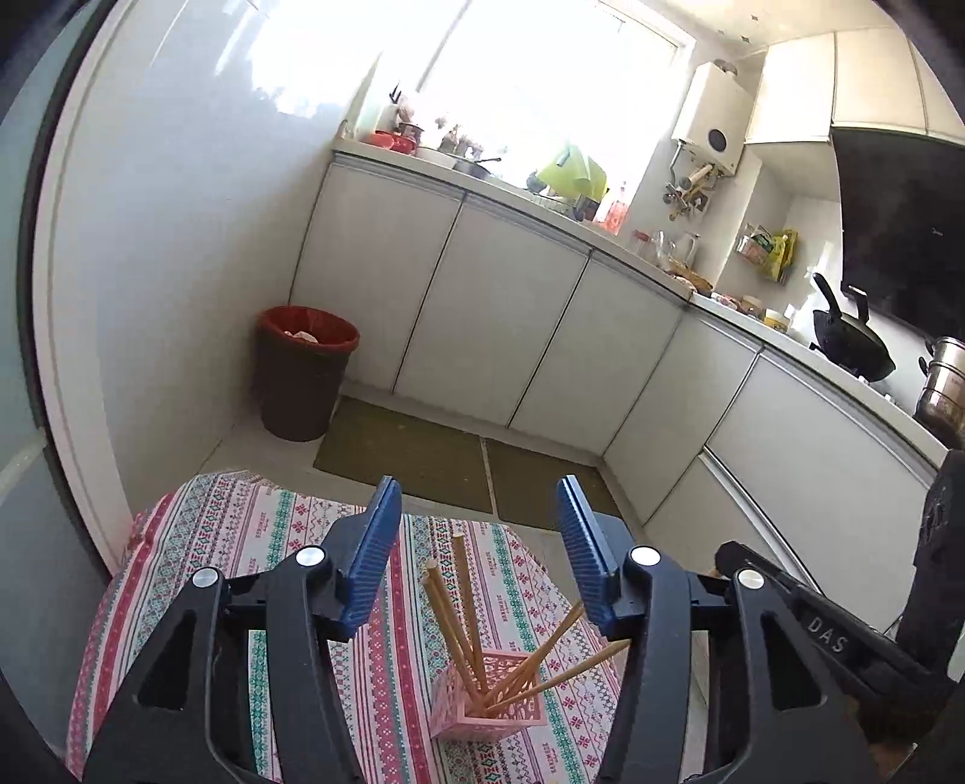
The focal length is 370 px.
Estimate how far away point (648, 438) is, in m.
1.142
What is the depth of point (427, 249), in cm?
97.4
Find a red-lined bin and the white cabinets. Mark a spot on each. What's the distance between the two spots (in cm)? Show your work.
Red-lined bin: pixel (305, 380), depth ≈ 82.6 cm
White cabinets: pixel (495, 326), depth ≈ 109.9 cm
Difference in the image plane ≈ 49.5 cm
Depth difference = 109.9 - 82.6 = 27.3 cm
Distance = sqrt(difference in the image plane^2 + depth difference^2) = sqrt(49.5^2 + 27.3^2) = 56.5 cm
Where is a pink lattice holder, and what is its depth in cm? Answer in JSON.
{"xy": [490, 703], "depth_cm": 24.7}
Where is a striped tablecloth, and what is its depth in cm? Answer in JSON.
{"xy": [242, 543], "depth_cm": 34.7}
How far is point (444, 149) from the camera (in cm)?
131.4
